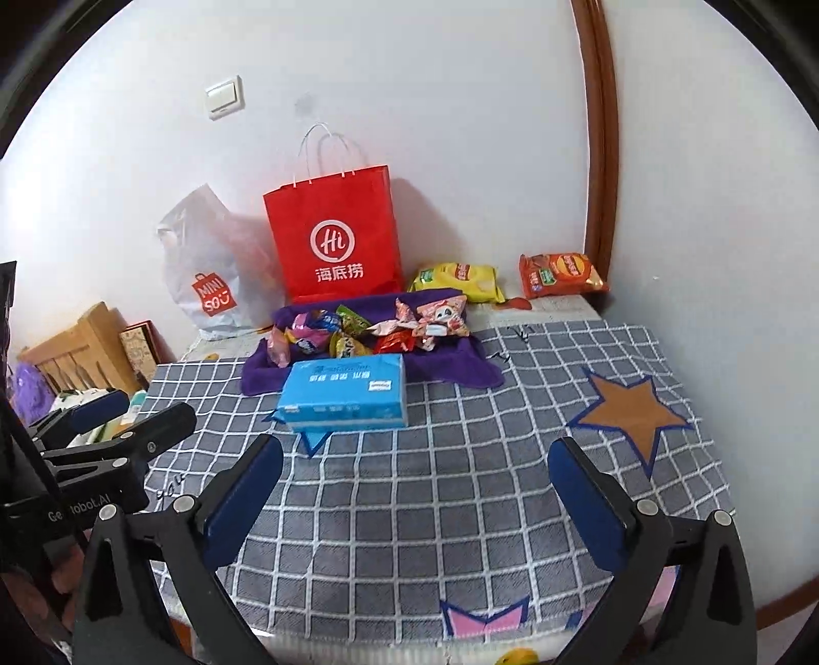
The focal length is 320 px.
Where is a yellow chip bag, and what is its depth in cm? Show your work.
Position in the image: (476, 280)
Opposite edges: (415, 278), (497, 285)
Span in pixels = sqrt((497 - 415)**2 + (285 - 278)**2) = 82 px
Physical span ~ 16.7 cm
Depth = focal length * physical span / span in pixels = 320 * 16.7 / 82 = 65.2 cm
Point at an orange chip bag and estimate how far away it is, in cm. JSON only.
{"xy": [569, 273], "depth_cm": 61.2}
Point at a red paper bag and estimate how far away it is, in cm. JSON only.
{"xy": [333, 225], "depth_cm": 52.6}
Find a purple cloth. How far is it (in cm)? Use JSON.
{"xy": [459, 358], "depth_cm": 42.8}
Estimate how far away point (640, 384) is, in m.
0.385
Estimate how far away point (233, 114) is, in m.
0.446
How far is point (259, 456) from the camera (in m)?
0.091
